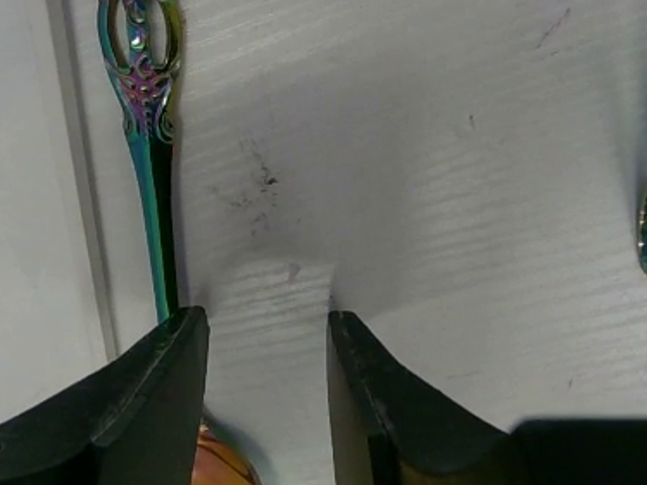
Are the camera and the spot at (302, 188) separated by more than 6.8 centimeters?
Yes.

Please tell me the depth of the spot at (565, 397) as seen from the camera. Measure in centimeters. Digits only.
16

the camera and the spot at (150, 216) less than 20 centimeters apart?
Yes.

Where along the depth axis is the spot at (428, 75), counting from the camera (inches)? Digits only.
5

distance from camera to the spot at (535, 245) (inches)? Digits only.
6

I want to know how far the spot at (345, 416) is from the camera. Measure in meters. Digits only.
0.11

